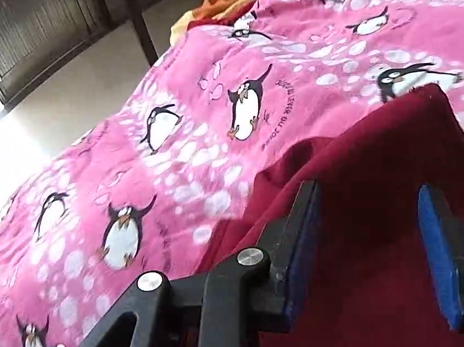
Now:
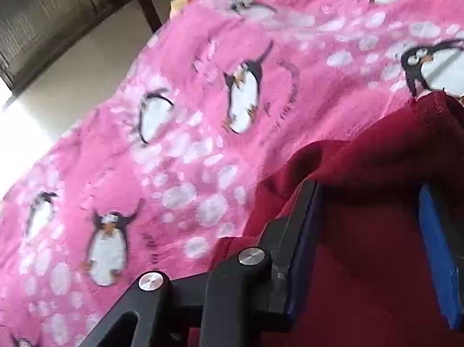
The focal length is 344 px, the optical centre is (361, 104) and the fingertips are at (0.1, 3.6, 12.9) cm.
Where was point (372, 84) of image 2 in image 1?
[353, 99]
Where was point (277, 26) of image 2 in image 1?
[274, 52]
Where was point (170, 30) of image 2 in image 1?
[177, 53]
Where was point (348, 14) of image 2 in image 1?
[334, 43]
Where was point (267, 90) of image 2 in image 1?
[267, 104]
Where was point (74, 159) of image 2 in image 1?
[85, 164]
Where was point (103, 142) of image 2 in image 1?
[113, 149]
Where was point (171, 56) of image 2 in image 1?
[178, 76]
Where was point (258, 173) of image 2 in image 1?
[259, 169]
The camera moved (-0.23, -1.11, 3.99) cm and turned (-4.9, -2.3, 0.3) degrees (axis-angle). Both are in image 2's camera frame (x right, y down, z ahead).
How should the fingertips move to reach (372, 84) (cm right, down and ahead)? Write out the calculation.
Match in image 1: (353, 99)
Lens distortion: small
Without the rotation = (353, 99) rotated by (4.9, 2.3, -0.3) degrees = (367, 69)
Disparity in y = 69 - 84 = -15 px
Pixels from centre = 69 - 104 = -35 px
Depth = (focal length * move down - pixels from centre * move ahead) / disparity = (344 * (-1.11) - (-35) * 3.99) / (-15) = (-381.84 - (-139.65)) / (-15) = -242.19 / (-15) = 16.1 cm
Right of the camera = (x - centre x) * depth / focal length = (372 - 361) * 16.1 / 344 = 0.5 cm
Down from the camera = (y - centre y) * depth / focal length = (84 - 104) * 16.1 / 344 = -0.9 cm
From the fingertips = (right, down, depth) - fingertips = (0.5, -0.9, 16.1) - (0.1, 3.6, 12.9) = (0.4, -4.5, 3.2) cm
Would the fingertips close on that exact spot? no
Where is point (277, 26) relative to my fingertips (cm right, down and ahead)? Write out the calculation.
Match in image 1: (274, 52)
Lens distortion: small
Without the rotation = (274, 52) rotated by (4.9, 2.3, -0.3) degrees = (287, 23)
Disparity in x = 287 - 277 = 10 px
Pixels from centre = 287 - 361 = -74 px
Depth = (focal length * move right - pixels from centre * move ahead) / disparity = (344 * (-0.23) - (-74) * 3.99) / 10 = (-79.12 - (-295.26)) / 10 = 216.14 / 10 = 21.6 cm
Right of the camera ≈ -5.6 cm
Down from the camera ≈ -5.2 cm
From the fingertips = (right, down, depth) - fingertips = (-5.6, -5.2, 21.6) - (0.1, 3.6, 12.9) = (-5.7, -8.8, 8.7) cm
Would the fingertips close on that exact spot? no
